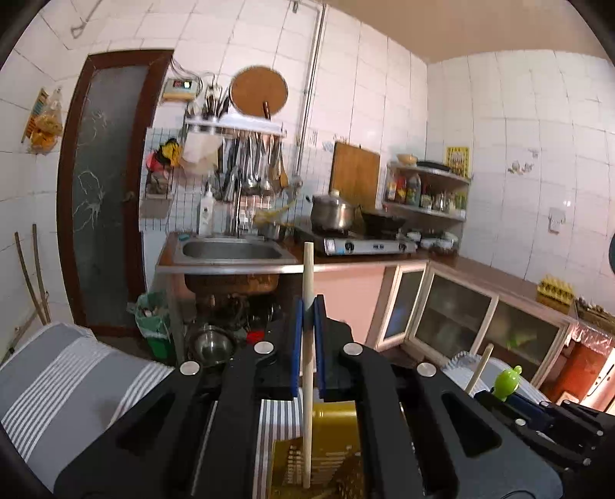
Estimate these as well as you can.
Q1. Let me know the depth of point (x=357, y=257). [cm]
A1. Looks like 119.4 cm.

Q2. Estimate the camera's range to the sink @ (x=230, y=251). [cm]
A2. 105.0 cm, roughly.

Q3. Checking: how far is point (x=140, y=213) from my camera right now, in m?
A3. Estimated at 1.115 m.

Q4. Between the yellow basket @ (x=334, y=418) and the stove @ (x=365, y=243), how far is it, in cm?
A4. About 113.8 cm apart.

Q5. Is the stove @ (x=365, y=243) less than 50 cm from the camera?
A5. no

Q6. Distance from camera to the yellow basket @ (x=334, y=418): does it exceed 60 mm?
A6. yes

